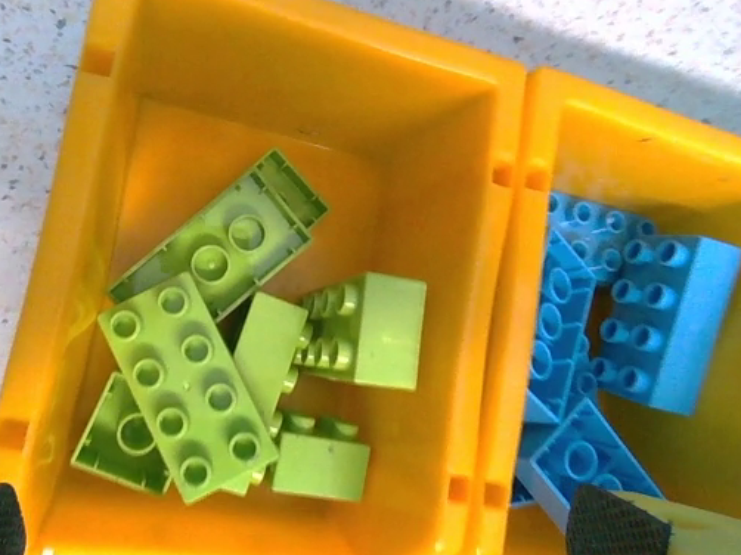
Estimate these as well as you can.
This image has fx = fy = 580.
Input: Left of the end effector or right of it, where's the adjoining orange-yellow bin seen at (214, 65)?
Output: left
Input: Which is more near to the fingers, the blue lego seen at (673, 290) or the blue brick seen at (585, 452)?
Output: the blue brick
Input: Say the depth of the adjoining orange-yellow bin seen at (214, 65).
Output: 177 mm
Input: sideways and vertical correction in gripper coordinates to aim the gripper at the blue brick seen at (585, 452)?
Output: 99 mm right / 61 mm down
